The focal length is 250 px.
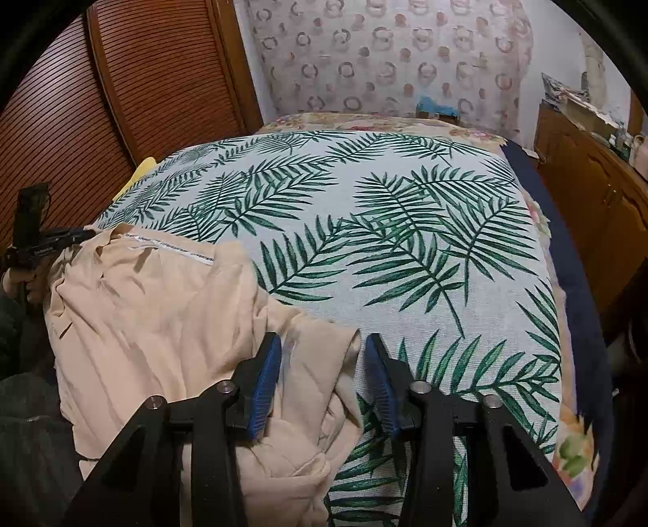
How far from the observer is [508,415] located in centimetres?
5.1

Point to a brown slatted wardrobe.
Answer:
(121, 101)

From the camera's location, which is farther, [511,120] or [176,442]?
[511,120]

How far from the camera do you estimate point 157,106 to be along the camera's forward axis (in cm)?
76.7

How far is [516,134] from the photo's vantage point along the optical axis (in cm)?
129.6

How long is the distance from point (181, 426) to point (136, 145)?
118.9 centimetres

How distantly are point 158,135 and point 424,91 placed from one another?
1.778 meters

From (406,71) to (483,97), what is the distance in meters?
0.619

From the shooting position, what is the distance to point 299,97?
5.780ft

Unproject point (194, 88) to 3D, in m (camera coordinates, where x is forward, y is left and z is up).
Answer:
(0.914, 0.676, 0.979)

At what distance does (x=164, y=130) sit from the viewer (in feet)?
2.808

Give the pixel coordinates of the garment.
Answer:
(154,307)

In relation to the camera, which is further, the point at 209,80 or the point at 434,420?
the point at 209,80

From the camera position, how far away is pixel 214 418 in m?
0.057

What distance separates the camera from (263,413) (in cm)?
7.1

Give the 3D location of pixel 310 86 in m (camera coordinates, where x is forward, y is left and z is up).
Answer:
(1.665, 0.104, 1.580)

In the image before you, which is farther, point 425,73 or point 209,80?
point 425,73

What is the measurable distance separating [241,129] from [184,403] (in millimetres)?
1750

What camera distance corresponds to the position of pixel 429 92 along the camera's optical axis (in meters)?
1.389
